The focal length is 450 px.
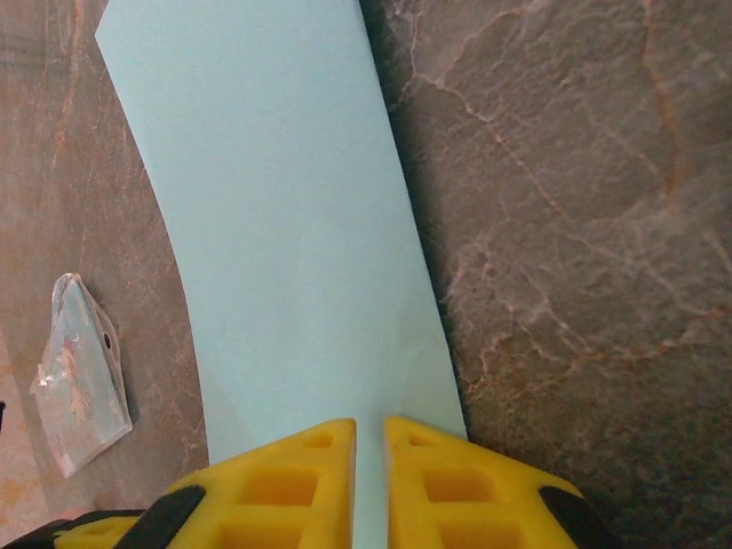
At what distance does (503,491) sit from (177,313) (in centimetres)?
12.9

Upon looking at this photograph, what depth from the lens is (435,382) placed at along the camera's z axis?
84 mm

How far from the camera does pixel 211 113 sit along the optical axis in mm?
120

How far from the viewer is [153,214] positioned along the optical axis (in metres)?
0.16

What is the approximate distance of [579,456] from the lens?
0.221 feet

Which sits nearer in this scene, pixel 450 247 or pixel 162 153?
pixel 450 247

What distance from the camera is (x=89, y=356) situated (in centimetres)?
23.0

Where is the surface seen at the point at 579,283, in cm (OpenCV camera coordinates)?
(3.0, 0.2, 6.3)

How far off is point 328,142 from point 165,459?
6.70 inches

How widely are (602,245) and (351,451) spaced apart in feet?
0.17

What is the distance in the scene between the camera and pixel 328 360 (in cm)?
10.4

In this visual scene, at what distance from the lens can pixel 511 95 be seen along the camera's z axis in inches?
2.55

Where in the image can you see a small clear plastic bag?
(80, 371)

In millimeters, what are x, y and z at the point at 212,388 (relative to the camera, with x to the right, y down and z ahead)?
(-52, 39, 147)

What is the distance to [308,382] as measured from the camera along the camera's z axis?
0.365 feet

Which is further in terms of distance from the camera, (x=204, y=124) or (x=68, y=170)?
(x=68, y=170)

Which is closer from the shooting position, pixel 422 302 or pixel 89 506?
pixel 422 302
